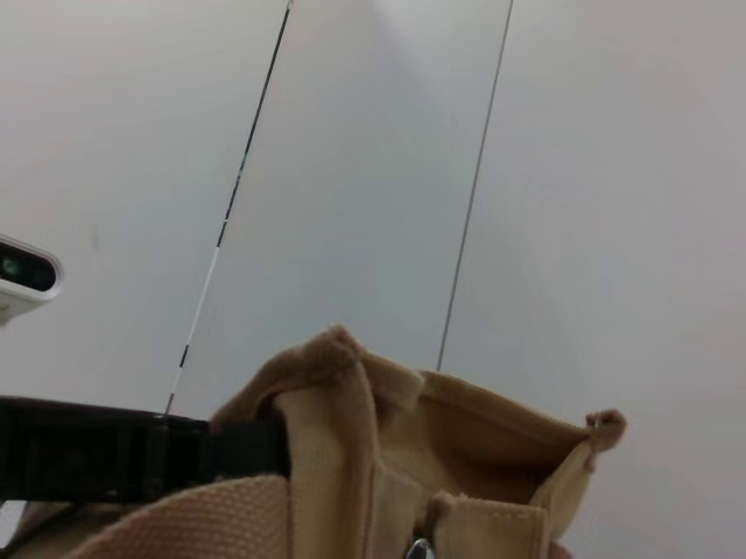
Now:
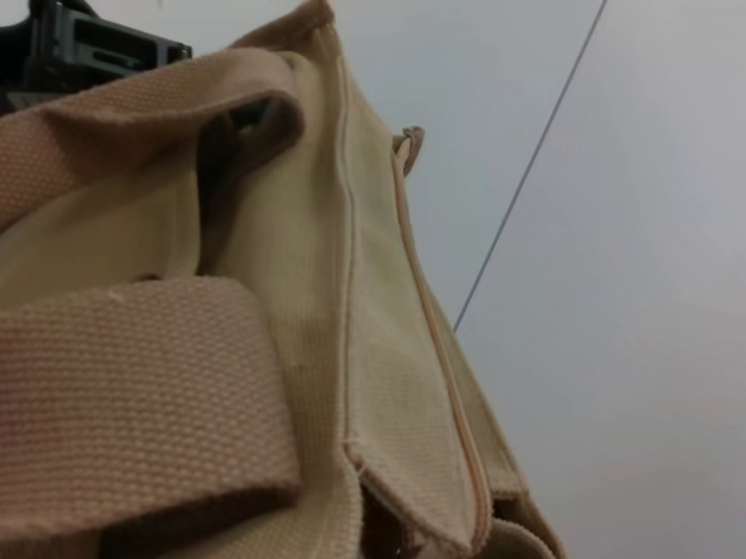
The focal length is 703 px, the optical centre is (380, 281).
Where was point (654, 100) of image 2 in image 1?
[531, 263]
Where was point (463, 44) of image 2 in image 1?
[369, 238]
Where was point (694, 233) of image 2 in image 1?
[588, 366]
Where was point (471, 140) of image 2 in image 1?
[393, 316]
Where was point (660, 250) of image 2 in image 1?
[566, 385]
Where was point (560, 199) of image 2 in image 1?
[477, 355]
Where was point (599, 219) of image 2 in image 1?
[512, 367]
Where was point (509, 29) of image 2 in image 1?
[404, 221]
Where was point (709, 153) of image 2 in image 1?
[583, 298]
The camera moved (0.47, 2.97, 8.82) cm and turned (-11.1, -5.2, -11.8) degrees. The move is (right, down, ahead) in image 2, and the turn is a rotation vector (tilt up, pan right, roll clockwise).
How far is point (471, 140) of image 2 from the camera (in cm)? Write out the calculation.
Same point in image 1: (393, 316)
Lens distortion: small
Corrected for the turn = (393, 316) rotated by (11.1, 5.2, 11.8) degrees = (464, 188)
Parallax in y = 188 - 140 = 48 px
Pixels from centre = 188 - 281 = -93 px
Depth = (focal length * move down - pixels from centre * move ahead) / parallax = (703 * 2.97 - (-93) * 8.82) / 48 = (2087.91 - (-820.26)) / 48 = 2908.17 / 48 = 60.6 cm
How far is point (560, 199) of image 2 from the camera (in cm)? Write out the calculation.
Same point in image 1: (477, 355)
Lens distortion: small
Corrected for the turn = (477, 355) rotated by (11.1, 5.2, 11.8) degrees = (539, 245)
Parallax in y = 245 - 199 = 46 px
Pixels from centre = 245 - 281 = -36 px
Depth = (focal length * move down - pixels from centre * move ahead) / parallax = (703 * 2.97 - (-36) * 8.82) / 46 = (2087.91 - (-317.52)) / 46 = 2405.43 / 46 = 52.3 cm
